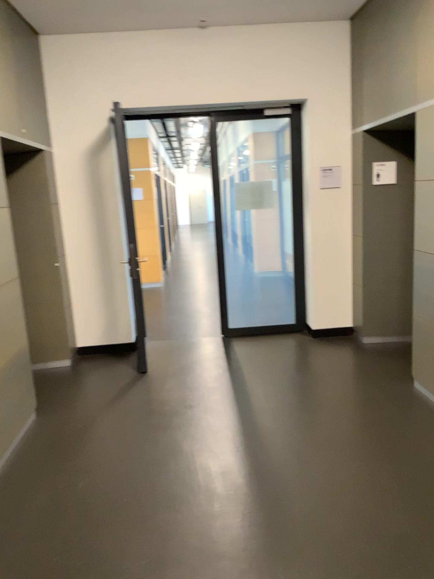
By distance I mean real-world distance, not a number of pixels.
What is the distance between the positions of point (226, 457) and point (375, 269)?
2.61 meters

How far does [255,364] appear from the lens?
14.8 ft

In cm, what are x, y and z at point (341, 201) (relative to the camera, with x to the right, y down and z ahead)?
(129, -84, 498)

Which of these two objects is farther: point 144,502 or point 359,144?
point 359,144

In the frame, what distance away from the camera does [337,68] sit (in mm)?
4891

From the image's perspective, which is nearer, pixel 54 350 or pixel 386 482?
pixel 386 482

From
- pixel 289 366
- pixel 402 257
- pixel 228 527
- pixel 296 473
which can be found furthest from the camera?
pixel 402 257

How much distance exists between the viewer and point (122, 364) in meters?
4.74

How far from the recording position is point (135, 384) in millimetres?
4207

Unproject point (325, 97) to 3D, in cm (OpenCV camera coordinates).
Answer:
(112, -190, 497)

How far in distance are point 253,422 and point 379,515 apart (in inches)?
45.8

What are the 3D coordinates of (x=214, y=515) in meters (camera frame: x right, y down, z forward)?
(-0.01, 1.17, 2.45)

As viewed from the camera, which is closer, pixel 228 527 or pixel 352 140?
pixel 228 527

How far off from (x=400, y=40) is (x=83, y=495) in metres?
3.78

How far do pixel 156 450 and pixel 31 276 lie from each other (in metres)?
2.32

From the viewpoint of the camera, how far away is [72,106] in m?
4.97

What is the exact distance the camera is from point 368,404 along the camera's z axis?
11.7 feet

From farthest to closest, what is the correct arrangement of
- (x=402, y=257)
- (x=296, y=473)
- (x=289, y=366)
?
1. (x=402, y=257)
2. (x=289, y=366)
3. (x=296, y=473)

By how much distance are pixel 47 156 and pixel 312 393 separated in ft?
10.3

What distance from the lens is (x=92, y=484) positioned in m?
2.78

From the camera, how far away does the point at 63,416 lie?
12.0 feet

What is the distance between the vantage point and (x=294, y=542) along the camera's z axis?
88.0 inches

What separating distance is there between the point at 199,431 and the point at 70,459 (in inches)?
33.3
